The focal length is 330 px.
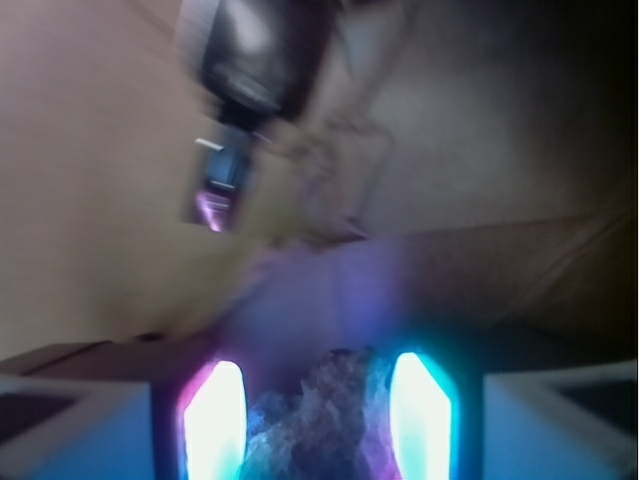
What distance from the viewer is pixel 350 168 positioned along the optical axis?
6.5cm

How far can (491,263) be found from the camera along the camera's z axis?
66 mm

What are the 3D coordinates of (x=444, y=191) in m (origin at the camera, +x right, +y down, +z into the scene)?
(0.028, -0.010, 0.064)

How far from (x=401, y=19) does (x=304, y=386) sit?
0.078 meters

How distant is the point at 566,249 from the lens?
6.3 centimetres

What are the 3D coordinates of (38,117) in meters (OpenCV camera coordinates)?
(-0.059, -0.028, 0.068)

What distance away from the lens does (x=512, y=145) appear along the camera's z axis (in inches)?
2.38

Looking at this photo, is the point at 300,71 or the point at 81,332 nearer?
the point at 300,71

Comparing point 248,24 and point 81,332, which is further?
point 81,332

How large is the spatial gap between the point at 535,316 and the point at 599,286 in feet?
0.048

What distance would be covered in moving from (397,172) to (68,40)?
73 millimetres

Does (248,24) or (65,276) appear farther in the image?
(65,276)

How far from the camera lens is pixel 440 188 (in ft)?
0.211

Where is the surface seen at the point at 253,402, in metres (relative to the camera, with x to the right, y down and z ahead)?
(-0.012, 0.039, 0.080)

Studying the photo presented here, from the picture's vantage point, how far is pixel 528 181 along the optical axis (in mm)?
62

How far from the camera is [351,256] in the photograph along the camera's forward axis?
70 millimetres

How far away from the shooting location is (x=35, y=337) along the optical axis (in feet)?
0.273

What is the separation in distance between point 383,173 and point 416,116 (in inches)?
0.47

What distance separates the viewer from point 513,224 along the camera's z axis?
0.210 feet

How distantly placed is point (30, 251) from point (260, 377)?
0.213 feet
